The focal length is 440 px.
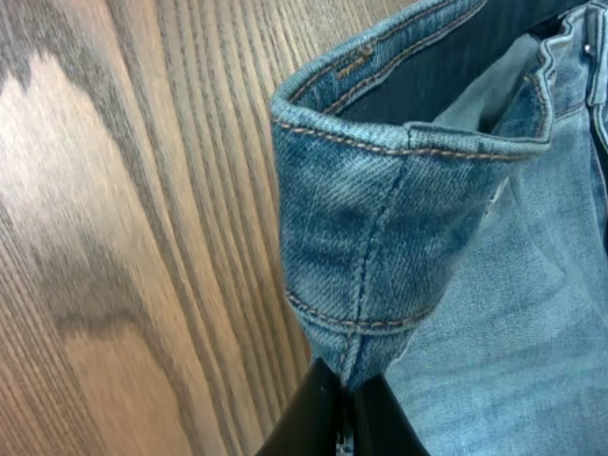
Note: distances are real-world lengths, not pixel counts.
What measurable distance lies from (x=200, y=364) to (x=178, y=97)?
0.13 metres

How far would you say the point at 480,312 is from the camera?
0.22m

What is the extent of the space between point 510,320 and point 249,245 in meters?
0.14

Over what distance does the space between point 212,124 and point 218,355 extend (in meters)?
0.11

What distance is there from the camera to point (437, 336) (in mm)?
219

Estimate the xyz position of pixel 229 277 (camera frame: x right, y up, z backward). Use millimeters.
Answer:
(-36, -24, -222)

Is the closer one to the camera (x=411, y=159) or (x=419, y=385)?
(x=411, y=159)

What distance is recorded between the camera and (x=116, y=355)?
226 millimetres

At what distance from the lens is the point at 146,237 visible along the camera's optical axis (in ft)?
0.72

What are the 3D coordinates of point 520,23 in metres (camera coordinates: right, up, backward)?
(0.103, 0.098, -0.199)

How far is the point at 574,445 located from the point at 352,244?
0.23m

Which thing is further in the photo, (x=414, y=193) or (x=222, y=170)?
(x=222, y=170)

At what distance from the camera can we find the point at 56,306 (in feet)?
0.73

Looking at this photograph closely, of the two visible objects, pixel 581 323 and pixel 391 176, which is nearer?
pixel 391 176

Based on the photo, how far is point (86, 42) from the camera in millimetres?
208

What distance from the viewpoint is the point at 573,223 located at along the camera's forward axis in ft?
0.72

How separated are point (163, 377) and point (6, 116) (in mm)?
142

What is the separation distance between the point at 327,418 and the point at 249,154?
0.534ft

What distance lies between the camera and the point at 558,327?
223 mm

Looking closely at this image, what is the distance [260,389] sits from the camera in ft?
0.75

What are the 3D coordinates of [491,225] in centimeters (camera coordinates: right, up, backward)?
(9.5, 0.1, -21.5)
